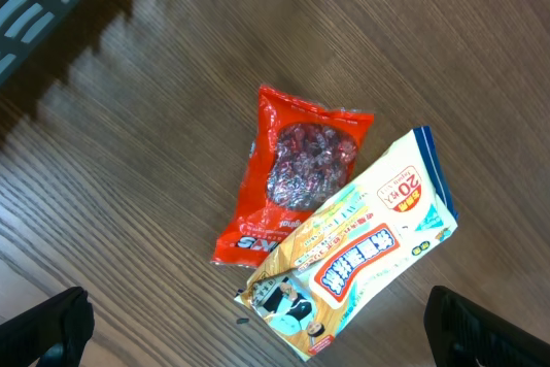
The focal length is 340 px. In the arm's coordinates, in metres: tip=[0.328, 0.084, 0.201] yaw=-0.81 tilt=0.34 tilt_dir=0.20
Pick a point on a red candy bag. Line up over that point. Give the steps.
Red candy bag: pixel (310, 138)
Spot straight below the gripper: (214, 184)
Offset right in the picture: about 0.077 m
Offset up in the picture: about 0.043 m
Picture right, in the arm's axes = (cos(yaw), sin(yaw)) = (cos(-0.81), sin(-0.81)) = (0.689, -0.724)
Picture up, in the arm's axes = (-sin(yaw), cos(yaw)) = (0.724, 0.689)
Move = offset right * picture right + offset up * picture up = 0.077 * (0.689, -0.724) + 0.043 * (0.724, 0.689) = (0.084, -0.026) m
New position = tip + move = (0.328, 0.084) + (0.084, -0.026) = (0.412, 0.058) m
Length of the move = sqrt(0.084^2 + (-0.026)^2) = 0.088 m
Lined up before the move (within 0.02 m)? 0.088 >= 0.02, so no
